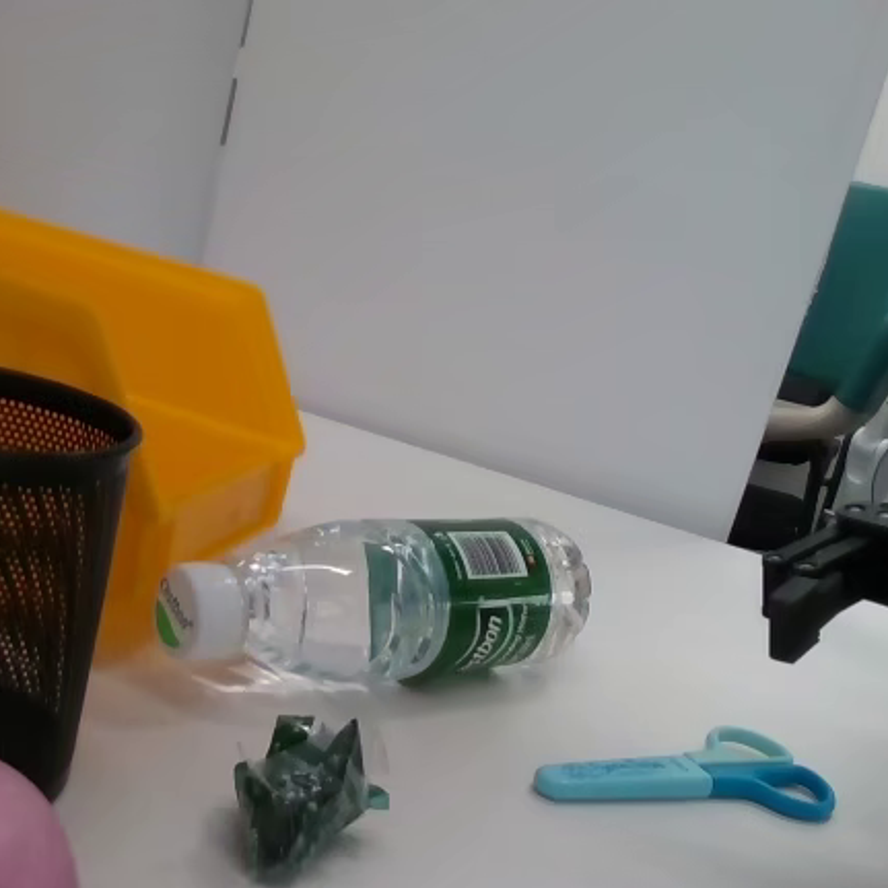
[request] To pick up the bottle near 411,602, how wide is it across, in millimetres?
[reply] Something like 57 millimetres.
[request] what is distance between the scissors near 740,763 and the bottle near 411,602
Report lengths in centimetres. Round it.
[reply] About 14 centimetres apart.
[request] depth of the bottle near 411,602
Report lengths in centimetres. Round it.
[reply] Its depth is about 44 centimetres.
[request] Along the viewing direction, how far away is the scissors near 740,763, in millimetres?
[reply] Its depth is about 459 millimetres.
